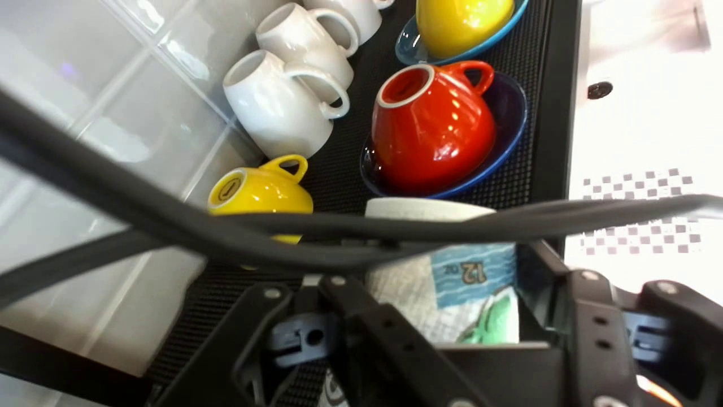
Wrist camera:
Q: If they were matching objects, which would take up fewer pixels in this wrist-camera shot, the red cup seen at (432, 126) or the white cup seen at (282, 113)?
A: the white cup
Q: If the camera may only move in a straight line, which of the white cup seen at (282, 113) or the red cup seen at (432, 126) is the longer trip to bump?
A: the white cup
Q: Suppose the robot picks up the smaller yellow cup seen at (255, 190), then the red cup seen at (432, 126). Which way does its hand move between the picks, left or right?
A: right
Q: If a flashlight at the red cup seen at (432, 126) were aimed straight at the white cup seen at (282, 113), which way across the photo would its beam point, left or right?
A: left
